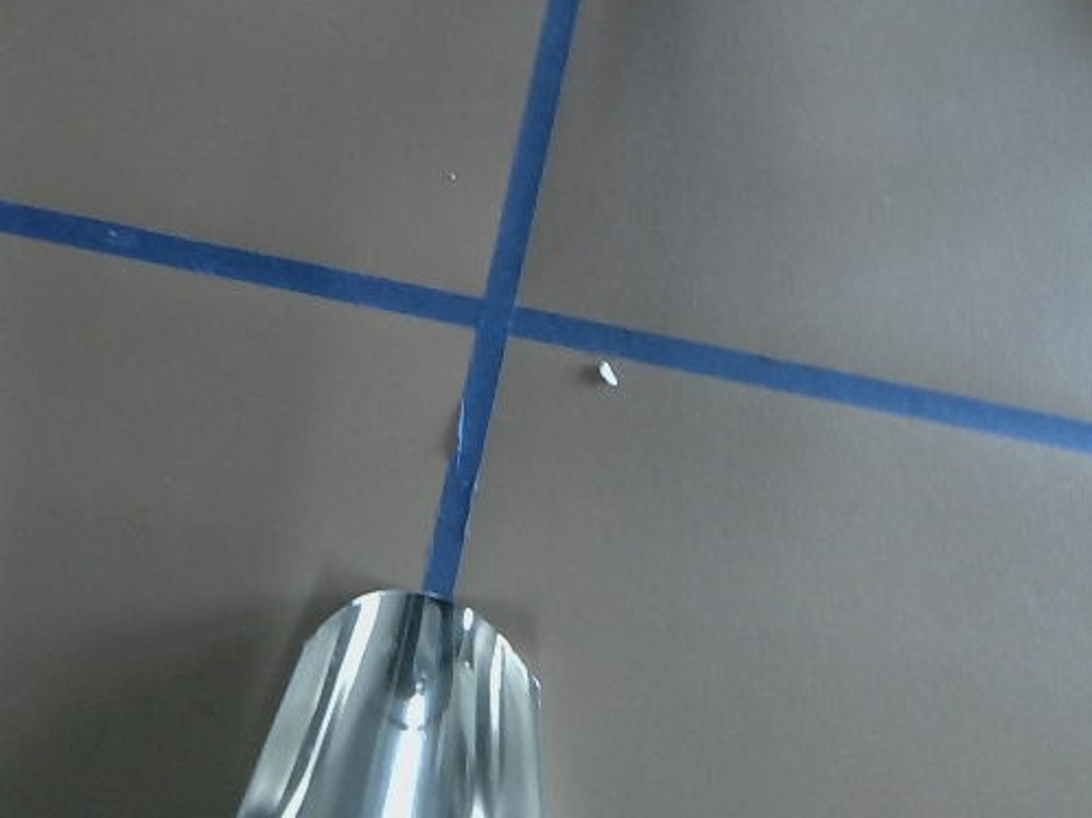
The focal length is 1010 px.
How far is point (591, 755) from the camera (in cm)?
31.8
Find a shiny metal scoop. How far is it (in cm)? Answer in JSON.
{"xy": [408, 709], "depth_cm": 30.3}
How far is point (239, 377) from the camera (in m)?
0.32
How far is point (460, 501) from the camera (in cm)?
31.9
